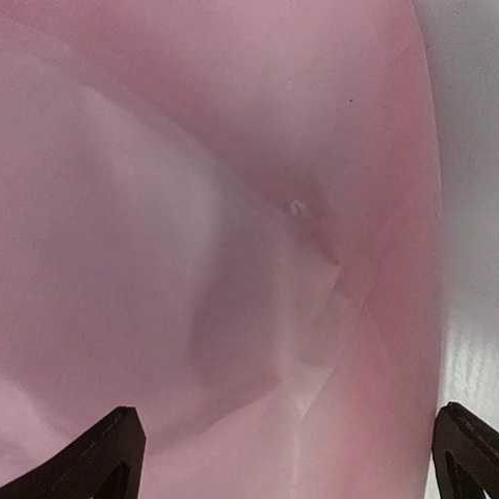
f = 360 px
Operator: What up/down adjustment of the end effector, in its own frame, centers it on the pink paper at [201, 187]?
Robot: up by 0.048 metres
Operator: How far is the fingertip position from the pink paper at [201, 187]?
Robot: 0.097 metres
